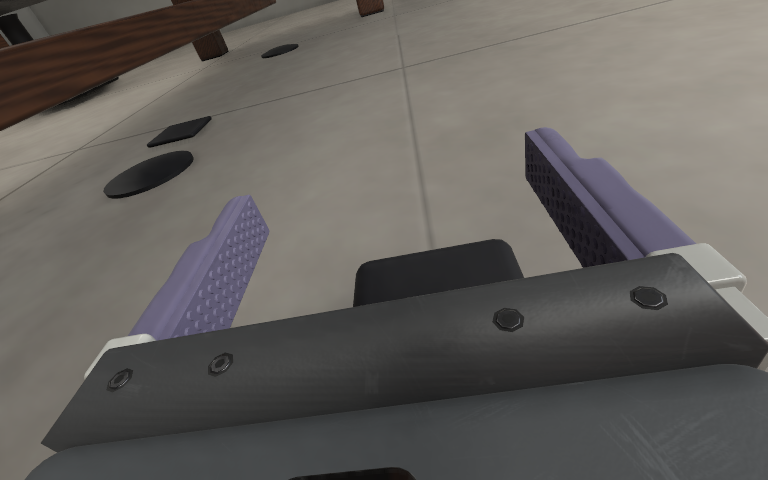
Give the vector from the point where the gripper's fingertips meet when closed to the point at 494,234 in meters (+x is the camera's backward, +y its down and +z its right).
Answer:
(-0.220, 0.017, 0.110)

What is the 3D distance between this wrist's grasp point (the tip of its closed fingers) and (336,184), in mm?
397

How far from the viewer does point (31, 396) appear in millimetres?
346

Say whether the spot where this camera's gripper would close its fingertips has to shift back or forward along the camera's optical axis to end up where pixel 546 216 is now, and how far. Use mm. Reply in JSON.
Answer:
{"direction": "forward", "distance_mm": 223}

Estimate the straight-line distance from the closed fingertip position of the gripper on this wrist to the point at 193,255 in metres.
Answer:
0.07

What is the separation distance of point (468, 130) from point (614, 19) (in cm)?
60.1

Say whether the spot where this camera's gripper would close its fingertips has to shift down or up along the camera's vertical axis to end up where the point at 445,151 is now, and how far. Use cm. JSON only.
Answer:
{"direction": "up", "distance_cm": 10.7}

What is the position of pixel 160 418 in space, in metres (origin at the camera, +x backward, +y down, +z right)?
(-0.060, 0.029, -0.036)

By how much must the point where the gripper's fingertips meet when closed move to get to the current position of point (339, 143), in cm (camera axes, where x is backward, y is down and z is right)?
(-50.8, -15.0, -8.0)

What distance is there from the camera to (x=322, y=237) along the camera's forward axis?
0.44 meters

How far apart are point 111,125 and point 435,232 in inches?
55.01

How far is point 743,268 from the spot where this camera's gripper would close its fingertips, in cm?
29.8

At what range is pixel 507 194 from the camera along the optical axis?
41.9cm

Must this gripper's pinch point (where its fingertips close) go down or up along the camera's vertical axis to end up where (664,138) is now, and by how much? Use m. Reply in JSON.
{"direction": "up", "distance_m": 0.097}

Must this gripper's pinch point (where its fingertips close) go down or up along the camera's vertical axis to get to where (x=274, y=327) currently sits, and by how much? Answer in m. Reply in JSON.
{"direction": "down", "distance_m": 0.039}

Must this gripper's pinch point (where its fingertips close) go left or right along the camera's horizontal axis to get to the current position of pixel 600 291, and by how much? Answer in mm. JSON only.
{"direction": "right", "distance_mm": 34}

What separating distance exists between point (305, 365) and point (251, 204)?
0.343 feet

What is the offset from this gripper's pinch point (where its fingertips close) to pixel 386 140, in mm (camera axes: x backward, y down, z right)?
(-469, -145, 3)

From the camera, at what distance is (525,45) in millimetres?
864

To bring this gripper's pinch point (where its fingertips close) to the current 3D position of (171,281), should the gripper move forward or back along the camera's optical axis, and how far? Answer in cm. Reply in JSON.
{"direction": "back", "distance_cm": 3.6}
